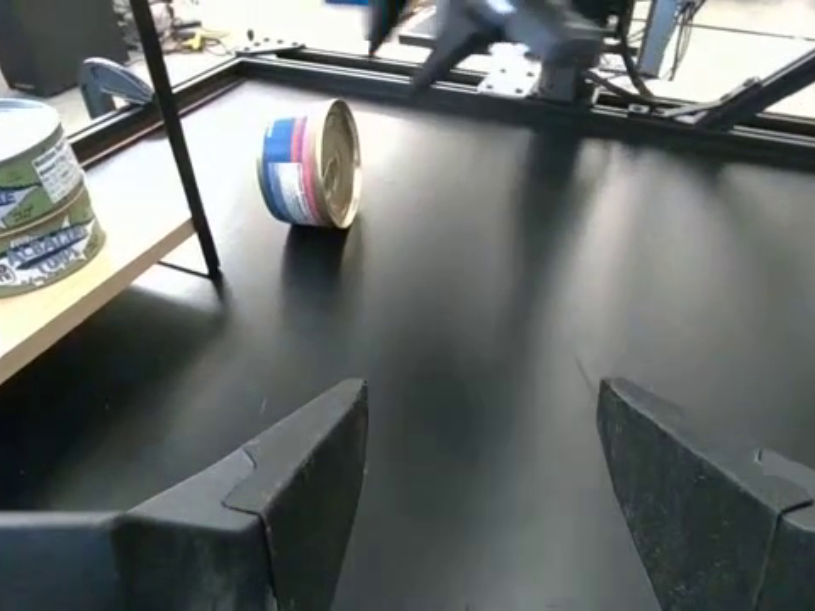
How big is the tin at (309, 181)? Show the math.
Physical size ≈ 7.8 cm
Opposite edges: (309, 104), (309, 226)
Apparent size = 226 - 104 = 122 px
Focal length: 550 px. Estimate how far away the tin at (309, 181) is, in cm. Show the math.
Distance = focal length * physical size / apparent size = 550 * 7.8 / 122 = 35.2 cm
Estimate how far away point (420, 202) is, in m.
0.421
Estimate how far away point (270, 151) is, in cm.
34.8
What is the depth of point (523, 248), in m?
0.378
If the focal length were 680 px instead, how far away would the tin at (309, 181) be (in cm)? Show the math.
Distance = focal length * physical size / apparent size = 680 * 7.8 / 122 = 43.5 cm
